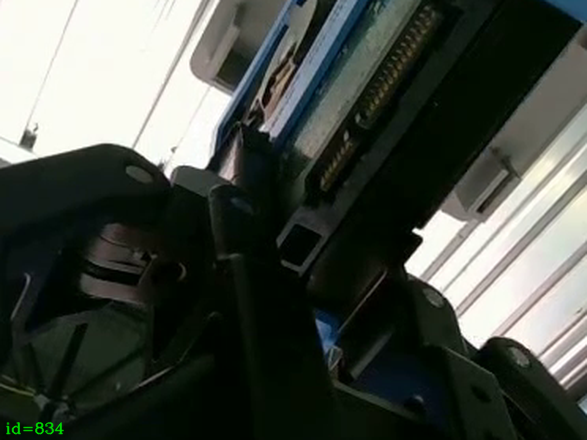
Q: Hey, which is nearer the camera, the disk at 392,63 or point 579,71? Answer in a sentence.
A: The nearer one is the disk at 392,63.
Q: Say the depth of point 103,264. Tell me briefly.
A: Roughly 105 millimeters from the viewpoint.
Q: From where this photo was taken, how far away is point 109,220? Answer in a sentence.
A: Point 109,220 sits about 99 millimeters away.
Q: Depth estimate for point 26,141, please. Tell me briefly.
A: 391 millimeters, roughly.
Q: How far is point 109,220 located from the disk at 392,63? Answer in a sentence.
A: I'd say 56 millimeters.
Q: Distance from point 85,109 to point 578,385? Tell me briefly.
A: Roughly 424 millimeters in a straight line.
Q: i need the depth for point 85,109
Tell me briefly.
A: 379 millimeters from the camera.
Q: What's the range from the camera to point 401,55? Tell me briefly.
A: About 110 millimeters.
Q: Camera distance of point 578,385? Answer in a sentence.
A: I'd say 503 millimeters.
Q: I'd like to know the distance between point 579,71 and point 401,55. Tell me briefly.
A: Around 300 millimeters, point to point.
